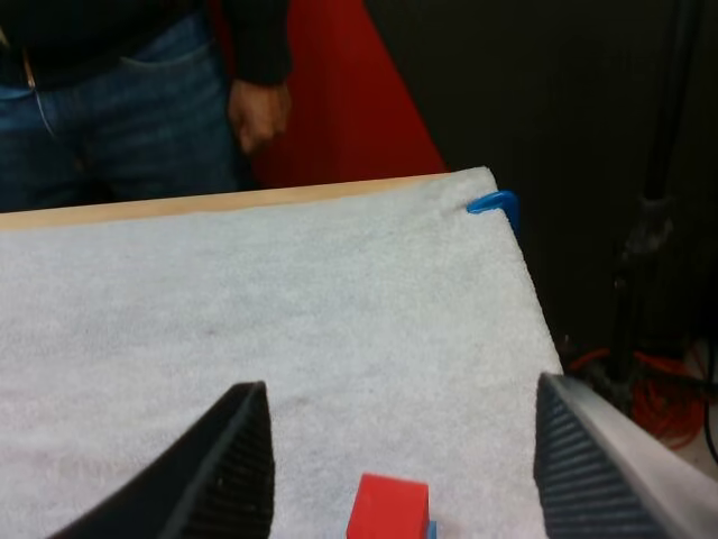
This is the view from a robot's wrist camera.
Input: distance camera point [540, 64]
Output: 980 mm
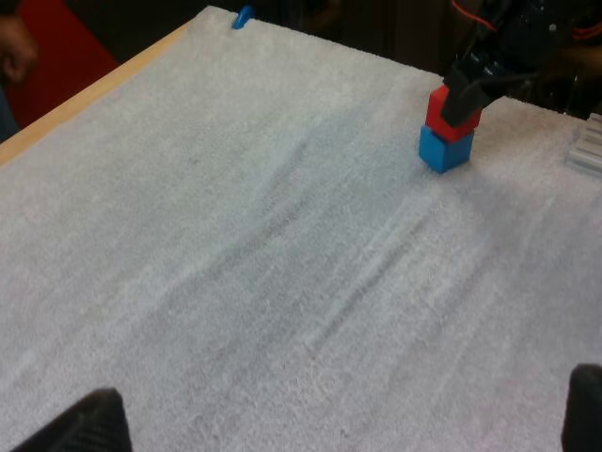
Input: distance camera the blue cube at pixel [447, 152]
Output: 557 mm
